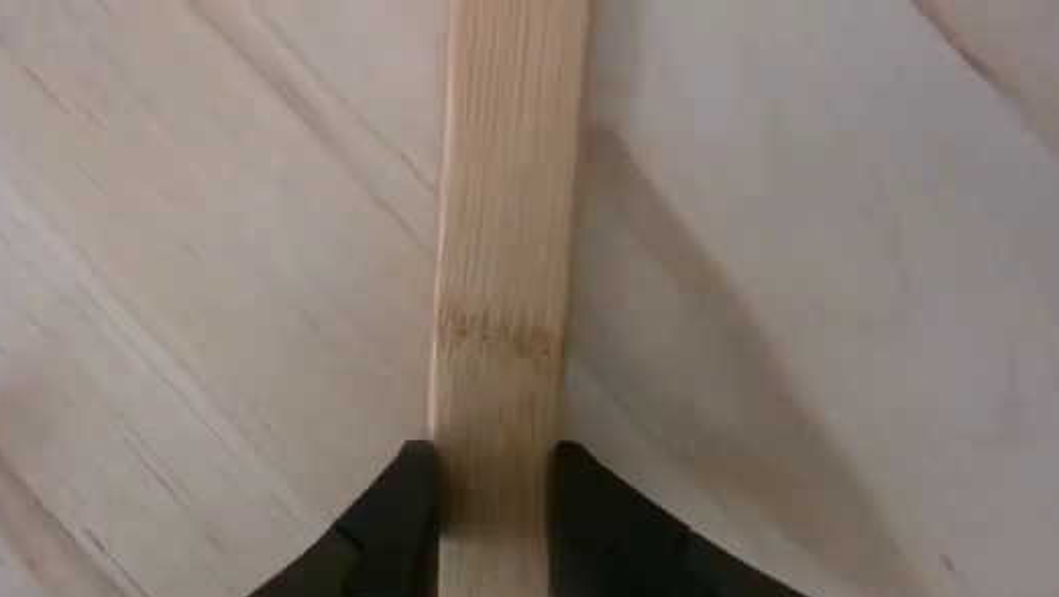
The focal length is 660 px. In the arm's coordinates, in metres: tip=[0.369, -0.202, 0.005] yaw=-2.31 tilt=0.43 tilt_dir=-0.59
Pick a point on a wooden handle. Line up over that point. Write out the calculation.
Wooden handle: pixel (499, 306)
Going straight down, the gripper lands at: (499, 488)
Gap right in the picture: about 0.001 m
Gap up in the picture: about 0.028 m
Picture right, in the arm's axes = (cos(yaw), sin(yaw)) = (cos(-2.31), sin(-2.31)) = (-0.674, -0.739)
Picture up, in the arm's axes = (-sin(yaw), cos(yaw)) = (0.739, -0.674)
Move = gap right * picture right + gap up * picture up = 0.001 * (-0.674, -0.739) + 0.028 * (0.739, -0.674) = (0.020, -0.020) m
Target = tip + move = (0.369, -0.202) + (0.020, -0.020) = (0.389, -0.222) m
Length of the move = sqrt(0.020^2 + (-0.020)^2) = 0.028 m
Already lined up (within 0.02 m)? 0.028 >= 0.02, so no
